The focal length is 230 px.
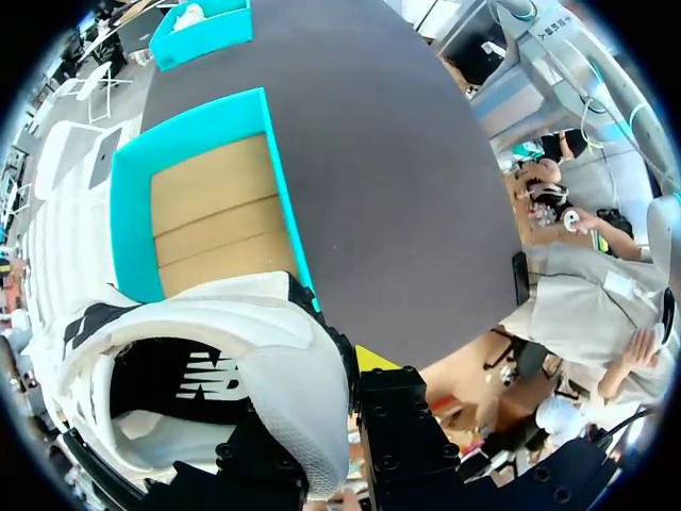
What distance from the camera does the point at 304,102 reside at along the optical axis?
418 mm

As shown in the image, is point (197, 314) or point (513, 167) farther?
point (513, 167)

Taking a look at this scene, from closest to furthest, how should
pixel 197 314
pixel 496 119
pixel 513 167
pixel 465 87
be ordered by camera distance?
pixel 197 314 → pixel 496 119 → pixel 513 167 → pixel 465 87

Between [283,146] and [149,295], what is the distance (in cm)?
39.1

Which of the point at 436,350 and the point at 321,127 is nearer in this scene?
the point at 321,127

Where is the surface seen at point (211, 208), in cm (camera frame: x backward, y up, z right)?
(-37.1, 10.0, -24.3)

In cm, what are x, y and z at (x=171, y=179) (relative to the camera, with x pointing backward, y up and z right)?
(-35.2, 16.9, -34.8)

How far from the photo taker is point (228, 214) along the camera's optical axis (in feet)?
1.243

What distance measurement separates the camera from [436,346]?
0.464m

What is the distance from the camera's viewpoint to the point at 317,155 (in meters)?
0.421

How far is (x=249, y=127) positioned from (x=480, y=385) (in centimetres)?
216.7

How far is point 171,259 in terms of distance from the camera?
0.352 metres

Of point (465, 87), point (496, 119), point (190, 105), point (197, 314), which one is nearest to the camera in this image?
point (197, 314)

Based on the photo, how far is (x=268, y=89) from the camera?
0.401 metres

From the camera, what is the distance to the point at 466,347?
1.372m

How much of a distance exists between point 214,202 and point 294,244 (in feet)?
0.744

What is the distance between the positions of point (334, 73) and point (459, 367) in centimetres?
181.1

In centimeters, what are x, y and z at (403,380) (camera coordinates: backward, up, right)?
(-8.2, -5.1, 2.7)

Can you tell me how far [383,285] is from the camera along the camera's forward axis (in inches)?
17.33

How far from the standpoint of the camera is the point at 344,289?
0.424 metres

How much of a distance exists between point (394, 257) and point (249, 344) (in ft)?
1.324

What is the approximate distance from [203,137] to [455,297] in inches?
25.15
